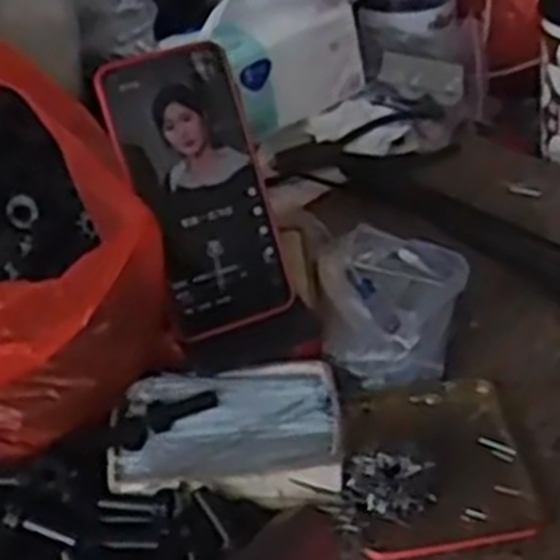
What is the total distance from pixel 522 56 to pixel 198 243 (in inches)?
19.96

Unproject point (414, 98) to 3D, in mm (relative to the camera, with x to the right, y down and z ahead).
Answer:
(116, -156, 898)

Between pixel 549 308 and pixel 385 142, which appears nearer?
pixel 549 308

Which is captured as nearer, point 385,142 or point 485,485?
point 485,485

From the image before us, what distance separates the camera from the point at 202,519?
0.565 meters

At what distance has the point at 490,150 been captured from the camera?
2.896ft

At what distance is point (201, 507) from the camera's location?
1.839 feet

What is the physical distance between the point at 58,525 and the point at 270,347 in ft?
0.524

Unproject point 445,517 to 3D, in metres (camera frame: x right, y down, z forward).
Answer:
(0.090, 0.130, 0.569)

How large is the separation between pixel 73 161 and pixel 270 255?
128 mm

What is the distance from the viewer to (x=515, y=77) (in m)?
0.992

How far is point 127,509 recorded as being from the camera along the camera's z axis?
0.565 meters

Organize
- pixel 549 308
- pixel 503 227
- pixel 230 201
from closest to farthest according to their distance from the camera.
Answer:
pixel 230 201
pixel 549 308
pixel 503 227

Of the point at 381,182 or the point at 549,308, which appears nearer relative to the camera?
the point at 549,308

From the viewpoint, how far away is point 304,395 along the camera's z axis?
0.617 m

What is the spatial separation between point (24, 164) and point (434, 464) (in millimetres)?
296

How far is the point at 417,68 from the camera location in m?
0.903

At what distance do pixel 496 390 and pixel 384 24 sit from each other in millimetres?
414

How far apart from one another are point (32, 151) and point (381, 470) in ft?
0.915

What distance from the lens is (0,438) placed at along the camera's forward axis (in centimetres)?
56.5

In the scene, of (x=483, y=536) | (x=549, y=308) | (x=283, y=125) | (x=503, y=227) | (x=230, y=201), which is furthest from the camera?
(x=283, y=125)

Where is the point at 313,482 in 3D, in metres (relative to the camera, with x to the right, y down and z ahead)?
(0.019, 0.110, 0.574)

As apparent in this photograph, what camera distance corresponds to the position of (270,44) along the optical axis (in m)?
0.828
